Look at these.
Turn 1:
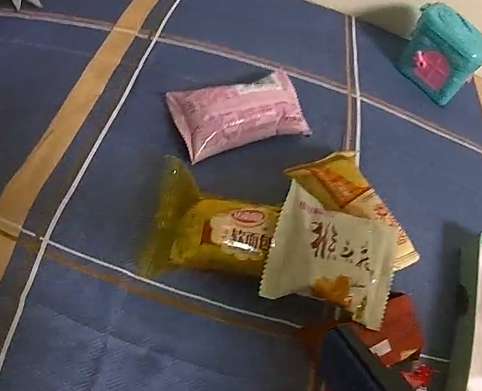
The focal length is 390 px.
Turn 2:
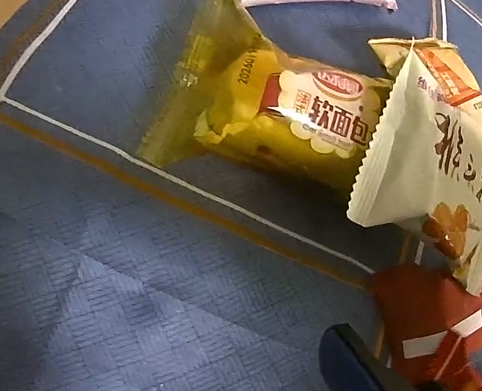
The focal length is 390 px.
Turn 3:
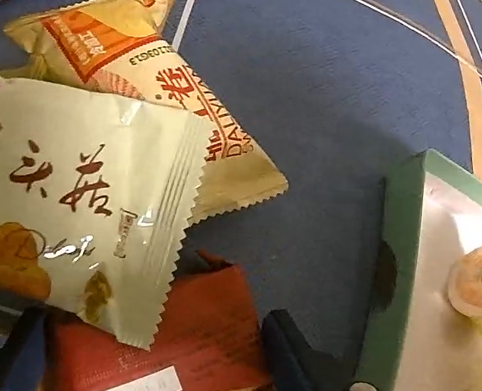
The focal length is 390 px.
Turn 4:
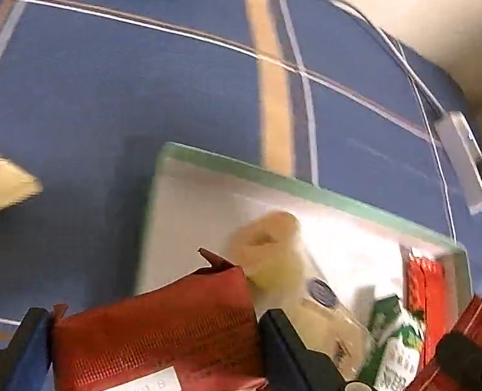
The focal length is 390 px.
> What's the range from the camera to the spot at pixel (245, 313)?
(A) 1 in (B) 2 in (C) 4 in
(C)
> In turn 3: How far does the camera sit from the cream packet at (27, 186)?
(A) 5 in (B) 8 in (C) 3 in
(C)
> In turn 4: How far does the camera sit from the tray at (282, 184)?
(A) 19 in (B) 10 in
(B)
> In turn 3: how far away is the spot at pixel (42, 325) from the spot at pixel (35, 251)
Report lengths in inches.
1 in
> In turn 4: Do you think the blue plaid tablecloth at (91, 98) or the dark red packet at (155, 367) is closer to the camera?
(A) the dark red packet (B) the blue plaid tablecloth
(A)
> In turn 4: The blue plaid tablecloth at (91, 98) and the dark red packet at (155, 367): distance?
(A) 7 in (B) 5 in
(A)
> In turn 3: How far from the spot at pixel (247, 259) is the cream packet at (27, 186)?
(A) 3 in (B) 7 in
(A)
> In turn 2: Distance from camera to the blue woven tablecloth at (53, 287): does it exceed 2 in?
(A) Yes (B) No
(A)
